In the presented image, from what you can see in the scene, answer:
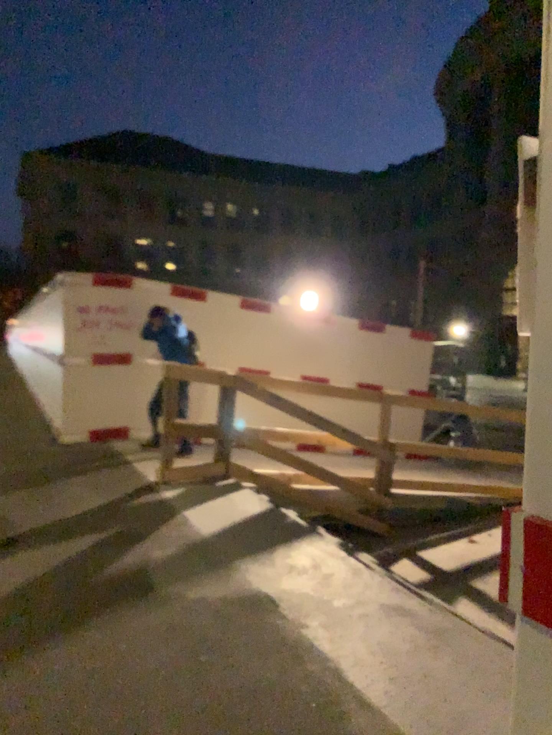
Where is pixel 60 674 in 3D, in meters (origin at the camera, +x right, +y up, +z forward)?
(-0.86, -1.26, 2.47)

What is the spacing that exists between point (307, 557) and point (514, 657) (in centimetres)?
284

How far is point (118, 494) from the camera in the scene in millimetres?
4926

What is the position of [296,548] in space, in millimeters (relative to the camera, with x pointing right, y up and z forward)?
(131, -1161, 3795)

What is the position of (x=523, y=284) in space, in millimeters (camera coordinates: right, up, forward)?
(375, 114, 933)

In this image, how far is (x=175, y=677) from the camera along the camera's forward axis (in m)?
2.43

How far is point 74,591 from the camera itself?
3.22 m

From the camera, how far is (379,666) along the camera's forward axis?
251cm

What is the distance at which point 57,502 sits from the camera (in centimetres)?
467

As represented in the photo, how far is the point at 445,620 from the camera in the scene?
2.89 meters

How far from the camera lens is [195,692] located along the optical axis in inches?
91.9

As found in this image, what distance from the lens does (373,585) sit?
328cm

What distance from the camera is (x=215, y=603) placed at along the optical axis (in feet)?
10.1

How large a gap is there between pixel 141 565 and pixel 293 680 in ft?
4.68
